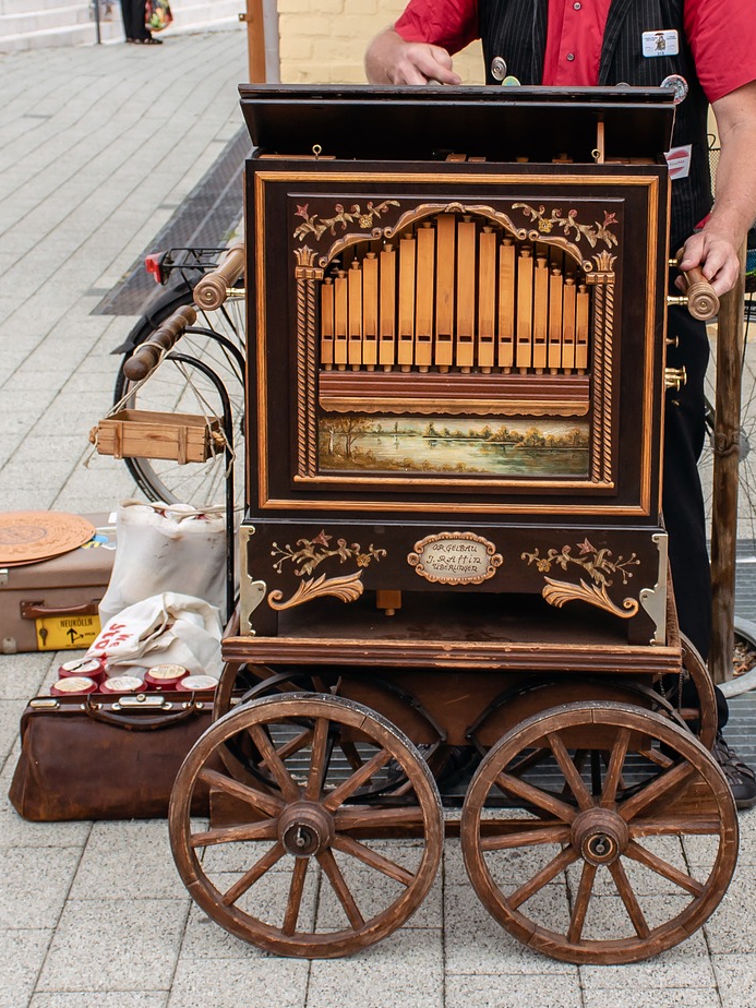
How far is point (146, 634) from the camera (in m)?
3.816
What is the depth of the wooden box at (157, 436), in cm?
338.9
